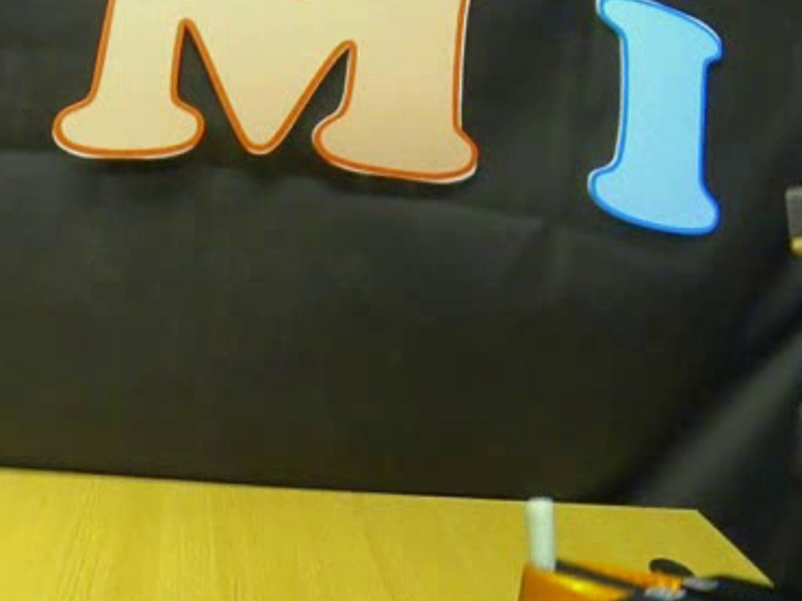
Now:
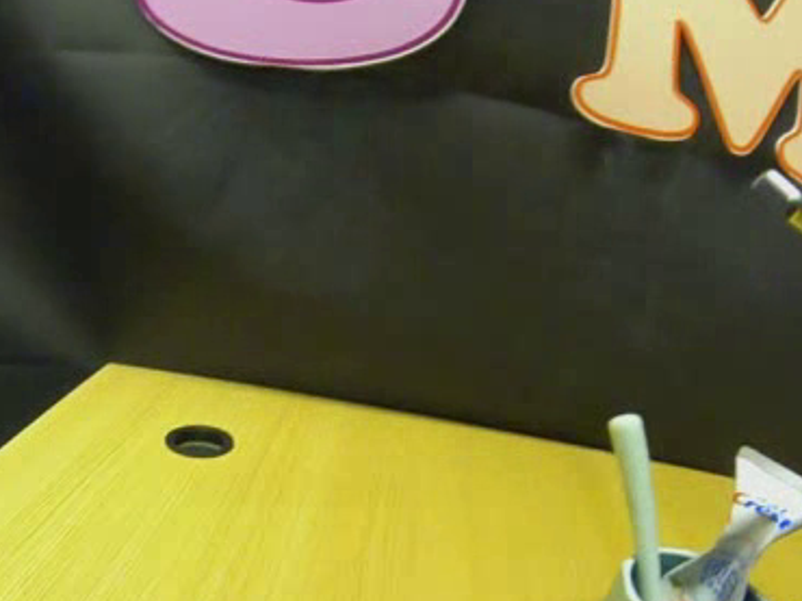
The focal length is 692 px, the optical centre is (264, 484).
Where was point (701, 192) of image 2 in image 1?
[224, 202]
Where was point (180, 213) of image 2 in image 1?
out of view
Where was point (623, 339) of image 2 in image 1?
[164, 369]
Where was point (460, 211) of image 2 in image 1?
out of view
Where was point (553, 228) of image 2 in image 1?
[64, 270]
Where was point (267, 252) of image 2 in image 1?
out of view
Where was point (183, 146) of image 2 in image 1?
out of view
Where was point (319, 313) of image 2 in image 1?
out of view
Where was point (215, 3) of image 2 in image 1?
out of view
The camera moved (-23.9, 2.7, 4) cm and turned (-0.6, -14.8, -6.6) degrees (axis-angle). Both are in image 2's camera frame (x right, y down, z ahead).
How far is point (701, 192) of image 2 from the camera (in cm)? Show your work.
In image 1: (224, 202)
Lens distortion: too large to triangulate
Depth by eye: about 45.7 cm
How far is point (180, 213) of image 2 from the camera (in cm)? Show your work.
In image 1: out of view, so can't triangulate
Depth by eye: about 52.7 cm
